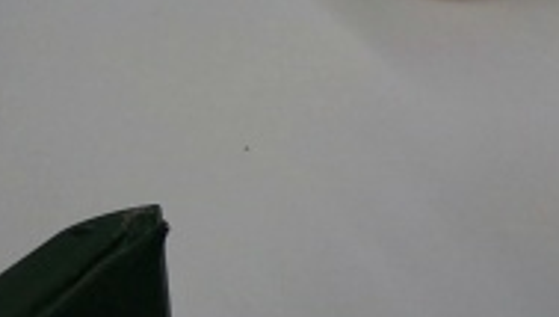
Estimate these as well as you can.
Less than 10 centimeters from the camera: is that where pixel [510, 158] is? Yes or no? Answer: no
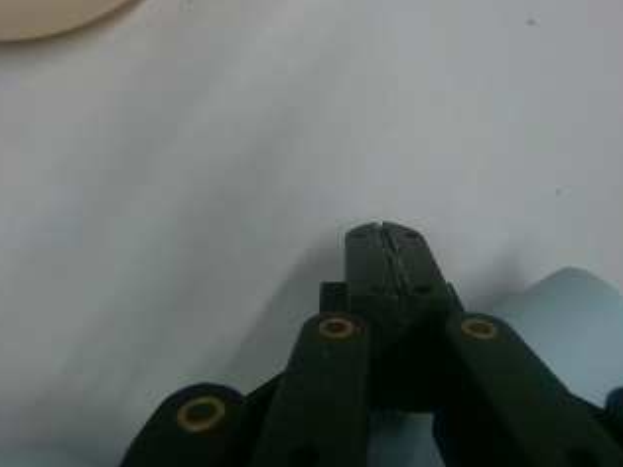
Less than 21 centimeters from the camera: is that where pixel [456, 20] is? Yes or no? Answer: yes
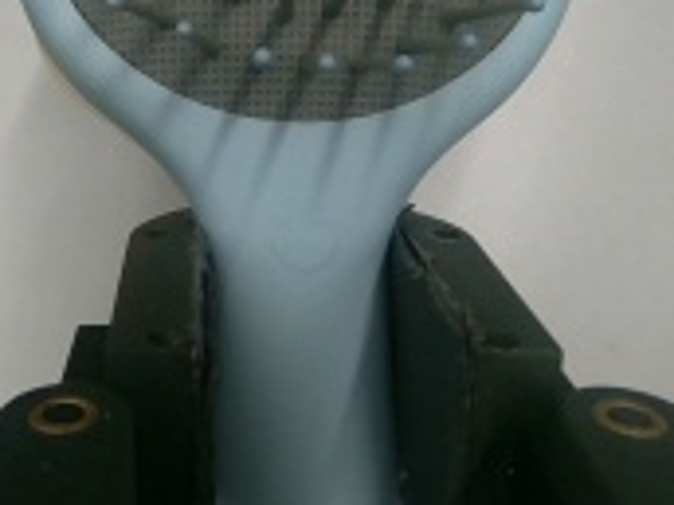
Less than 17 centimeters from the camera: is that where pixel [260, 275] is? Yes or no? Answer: yes
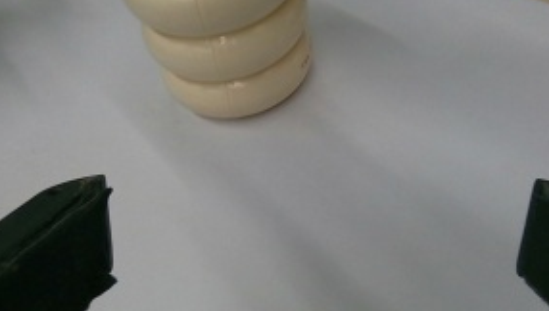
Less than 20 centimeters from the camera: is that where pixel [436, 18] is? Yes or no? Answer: no
